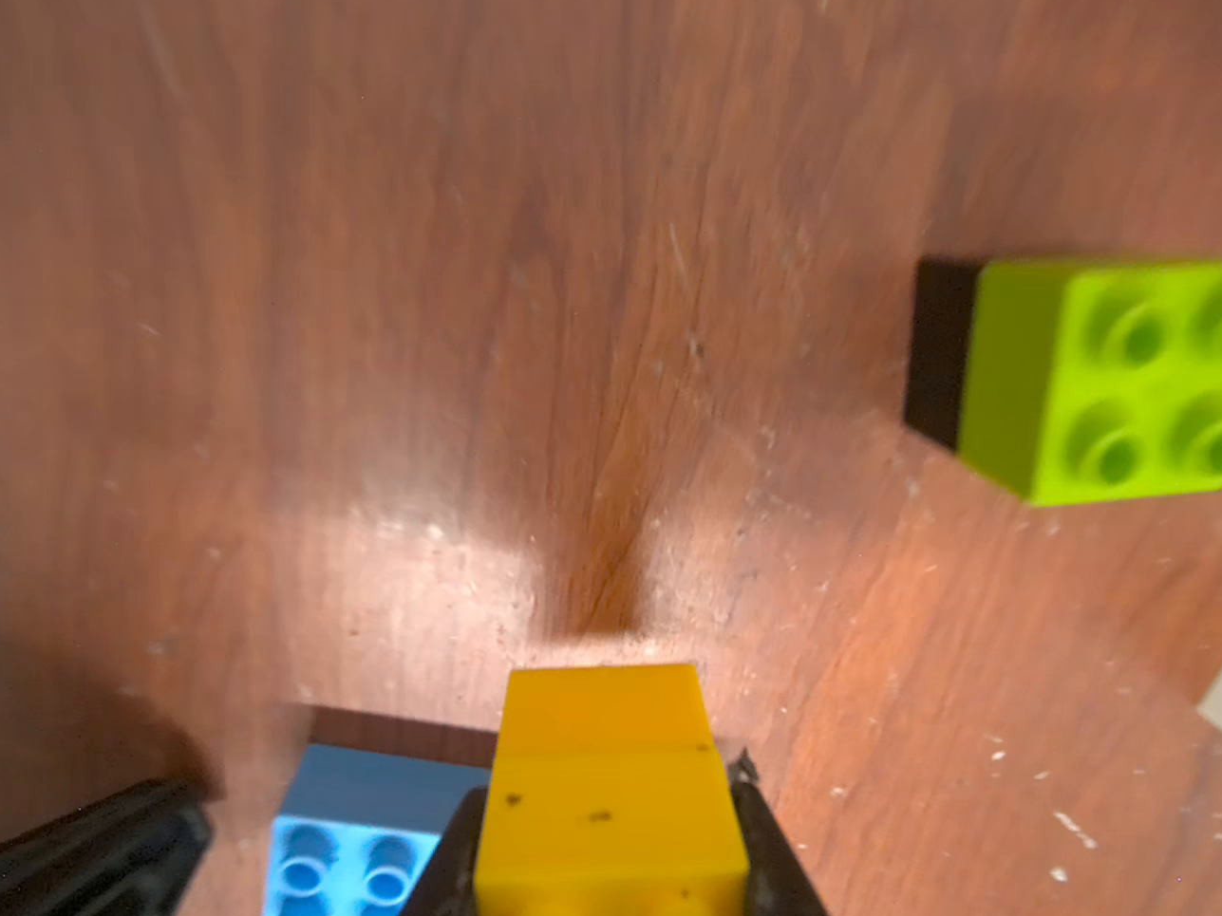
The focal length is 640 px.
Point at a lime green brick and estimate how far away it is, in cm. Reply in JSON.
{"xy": [1121, 356], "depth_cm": 8.7}
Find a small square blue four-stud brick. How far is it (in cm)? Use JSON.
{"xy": [368, 807], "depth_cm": 13.2}
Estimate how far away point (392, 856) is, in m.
0.129
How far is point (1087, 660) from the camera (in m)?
0.155
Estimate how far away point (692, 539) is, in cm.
13.4
